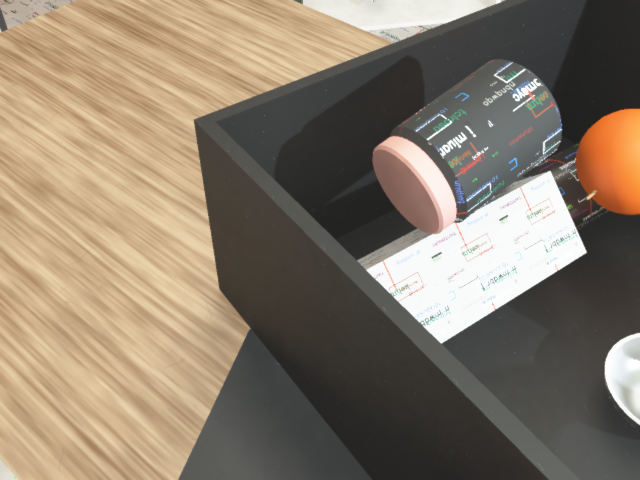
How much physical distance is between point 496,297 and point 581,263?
0.14 metres

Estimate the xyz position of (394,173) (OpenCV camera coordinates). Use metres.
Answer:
(0.050, -0.044, 0.477)

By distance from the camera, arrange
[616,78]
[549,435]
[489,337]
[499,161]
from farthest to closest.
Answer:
[616,78], [489,337], [549,435], [499,161]

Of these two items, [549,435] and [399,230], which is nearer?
[549,435]

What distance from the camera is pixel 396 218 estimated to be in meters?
0.65

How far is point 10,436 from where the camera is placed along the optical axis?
0.49 metres

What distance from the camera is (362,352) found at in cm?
39.7

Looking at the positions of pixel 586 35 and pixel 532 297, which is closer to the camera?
pixel 532 297

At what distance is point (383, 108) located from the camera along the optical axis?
0.56 m

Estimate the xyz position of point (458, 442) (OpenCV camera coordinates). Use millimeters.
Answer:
(67, 98, 345)

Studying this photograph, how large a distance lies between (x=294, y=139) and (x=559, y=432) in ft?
0.91

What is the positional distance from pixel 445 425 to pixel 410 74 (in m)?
0.30

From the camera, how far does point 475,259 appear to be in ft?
1.64

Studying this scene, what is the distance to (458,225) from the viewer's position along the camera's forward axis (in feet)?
1.64

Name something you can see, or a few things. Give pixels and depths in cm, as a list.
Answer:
- box (479,257): 50.2 cm

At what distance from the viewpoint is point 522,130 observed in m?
0.46

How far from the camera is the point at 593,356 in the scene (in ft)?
1.76

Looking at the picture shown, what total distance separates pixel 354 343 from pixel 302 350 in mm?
86
